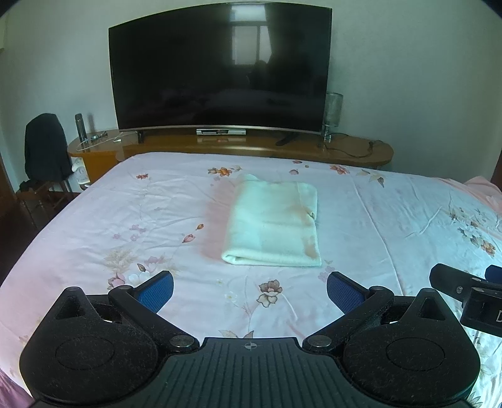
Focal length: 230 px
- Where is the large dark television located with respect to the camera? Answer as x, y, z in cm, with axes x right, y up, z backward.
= (-15.6, 70.3, -100.7)
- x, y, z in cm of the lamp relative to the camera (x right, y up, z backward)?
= (46.2, 56.9, -118.5)
